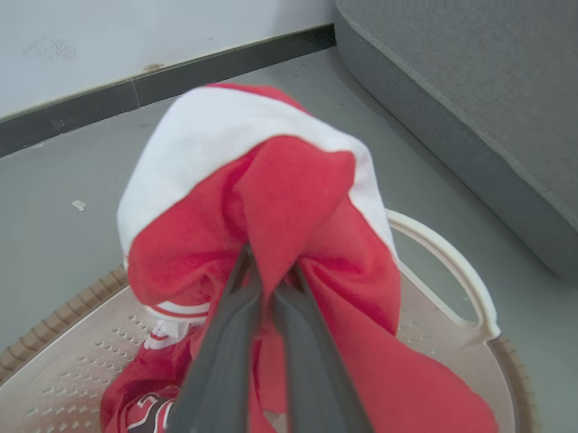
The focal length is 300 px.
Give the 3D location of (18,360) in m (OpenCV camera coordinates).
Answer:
(-0.140, 0.076, 0.141)

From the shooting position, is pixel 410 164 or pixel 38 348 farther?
pixel 410 164

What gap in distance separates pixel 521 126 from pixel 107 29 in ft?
1.48

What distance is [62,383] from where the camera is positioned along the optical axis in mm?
187

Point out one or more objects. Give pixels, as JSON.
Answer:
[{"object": "basket", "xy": [453, 264]}]

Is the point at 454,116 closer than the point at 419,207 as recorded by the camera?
Yes

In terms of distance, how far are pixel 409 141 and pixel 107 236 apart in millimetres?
466

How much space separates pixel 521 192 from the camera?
1.055 feet

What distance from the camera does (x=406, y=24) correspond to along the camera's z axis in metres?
0.32

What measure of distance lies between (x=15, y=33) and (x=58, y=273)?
0.806 feet

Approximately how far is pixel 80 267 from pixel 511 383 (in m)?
0.37

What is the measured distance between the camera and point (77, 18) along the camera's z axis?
283 millimetres

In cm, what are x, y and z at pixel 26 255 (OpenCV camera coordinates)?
(-27.5, 4.2, 28.8)

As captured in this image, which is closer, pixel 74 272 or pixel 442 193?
pixel 74 272

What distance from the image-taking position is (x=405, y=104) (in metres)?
0.38

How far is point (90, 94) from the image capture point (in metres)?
0.35

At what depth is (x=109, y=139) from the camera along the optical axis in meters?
0.38

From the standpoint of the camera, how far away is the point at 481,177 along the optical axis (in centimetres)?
35.4
